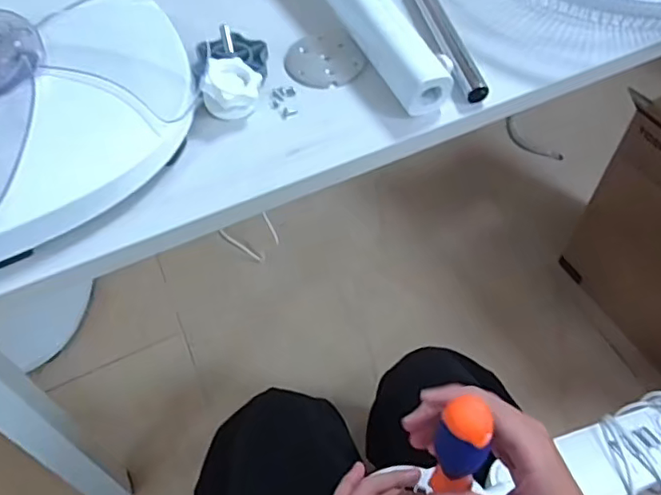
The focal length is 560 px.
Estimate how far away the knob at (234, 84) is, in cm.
53.6
